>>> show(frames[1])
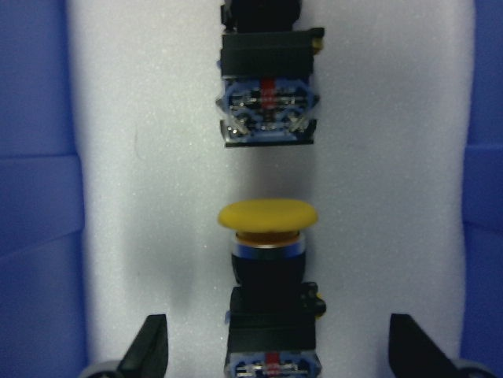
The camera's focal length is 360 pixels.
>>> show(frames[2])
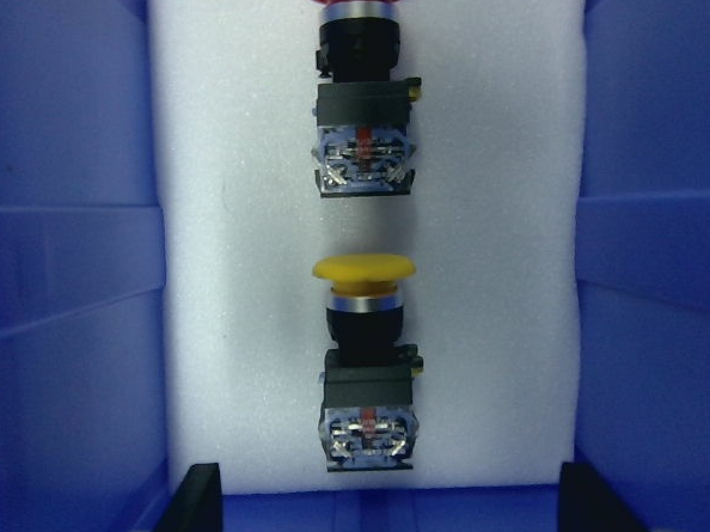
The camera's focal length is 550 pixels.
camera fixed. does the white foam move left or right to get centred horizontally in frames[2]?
left
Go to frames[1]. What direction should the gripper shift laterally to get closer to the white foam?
right
